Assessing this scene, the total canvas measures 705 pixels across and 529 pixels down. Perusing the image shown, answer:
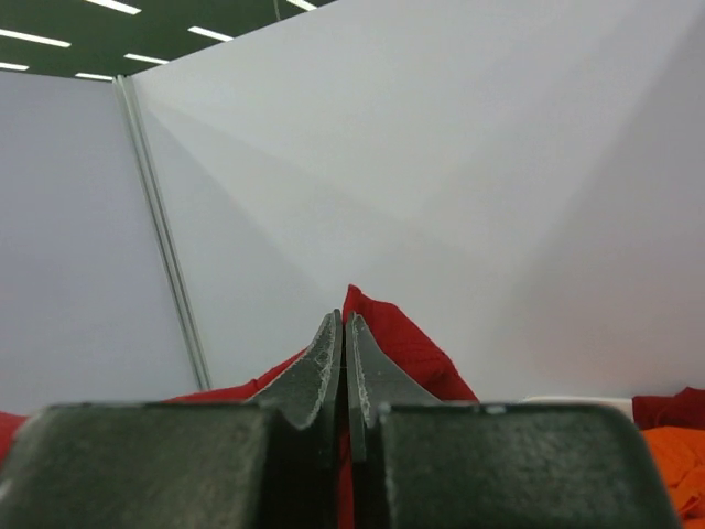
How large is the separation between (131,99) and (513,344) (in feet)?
3.349

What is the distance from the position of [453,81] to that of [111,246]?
0.817 meters

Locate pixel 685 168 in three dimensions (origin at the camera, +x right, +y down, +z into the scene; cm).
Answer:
(49.5, -14.4, 62.8)

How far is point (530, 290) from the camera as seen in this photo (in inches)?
30.39

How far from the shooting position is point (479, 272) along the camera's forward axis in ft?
2.629

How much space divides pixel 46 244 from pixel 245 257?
15.72 inches

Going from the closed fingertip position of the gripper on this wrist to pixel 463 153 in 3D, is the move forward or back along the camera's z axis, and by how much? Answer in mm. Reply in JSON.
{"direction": "forward", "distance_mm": 605}

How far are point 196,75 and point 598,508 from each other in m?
1.070

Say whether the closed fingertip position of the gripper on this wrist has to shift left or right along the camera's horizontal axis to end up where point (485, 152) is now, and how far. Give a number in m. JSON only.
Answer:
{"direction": "right", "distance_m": 0.234}

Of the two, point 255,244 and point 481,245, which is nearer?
point 481,245

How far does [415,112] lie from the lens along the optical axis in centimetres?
76.7

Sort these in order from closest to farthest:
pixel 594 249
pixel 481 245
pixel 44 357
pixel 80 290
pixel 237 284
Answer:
pixel 594 249 → pixel 481 245 → pixel 44 357 → pixel 80 290 → pixel 237 284

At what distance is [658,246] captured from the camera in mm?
670

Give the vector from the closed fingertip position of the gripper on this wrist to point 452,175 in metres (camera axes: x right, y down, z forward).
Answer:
(0.185, -0.182, 0.624)

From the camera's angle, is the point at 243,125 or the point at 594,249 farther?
the point at 243,125

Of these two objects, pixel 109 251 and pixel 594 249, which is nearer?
pixel 594 249

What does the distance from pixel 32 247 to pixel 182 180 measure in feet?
1.124

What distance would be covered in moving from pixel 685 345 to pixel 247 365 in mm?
932

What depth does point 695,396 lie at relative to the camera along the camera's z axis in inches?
27.00

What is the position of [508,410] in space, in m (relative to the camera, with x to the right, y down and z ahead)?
(0.013, 0.012, 0.034)

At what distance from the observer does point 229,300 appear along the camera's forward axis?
1.087 meters

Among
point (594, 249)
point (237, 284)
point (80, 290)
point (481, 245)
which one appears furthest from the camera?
point (237, 284)

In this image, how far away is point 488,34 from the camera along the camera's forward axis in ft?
2.244

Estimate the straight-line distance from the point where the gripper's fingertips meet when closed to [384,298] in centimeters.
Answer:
75.7

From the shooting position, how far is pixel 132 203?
1.039m

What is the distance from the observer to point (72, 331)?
90.1 centimetres

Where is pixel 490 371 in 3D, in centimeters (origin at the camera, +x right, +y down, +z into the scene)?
(27.7, 21.0, 84.8)
